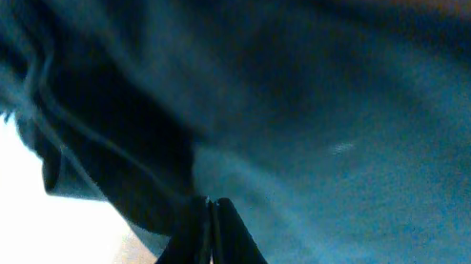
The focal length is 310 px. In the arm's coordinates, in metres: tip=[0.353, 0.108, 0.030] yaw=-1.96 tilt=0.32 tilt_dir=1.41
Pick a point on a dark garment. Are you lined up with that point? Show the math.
Dark garment: pixel (195, 80)
Going straight down, the gripper lands at: (239, 142)
Offset right in the picture ≈ -0.018 m
Offset up in the picture ≈ 0.026 m
Picture right, in the arm's axes = (cos(yaw), sin(yaw)) = (cos(-1.96), sin(-1.96)) = (-0.379, -0.925)
Picture up, in the arm's axes = (-sin(yaw), cos(yaw)) = (0.925, -0.379)
Move = offset right × picture right + offset up × picture up = -0.018 × (-0.379, -0.925) + 0.026 × (0.925, -0.379) = (0.031, 0.007) m
Target = tip + move = (0.353, 0.108) + (0.031, 0.007) = (0.384, 0.115) m
Length of the move = √(0.031² + 0.007²) = 0.032 m
Lined up (within 0.02 m)? 0.032 ≥ 0.02, so no
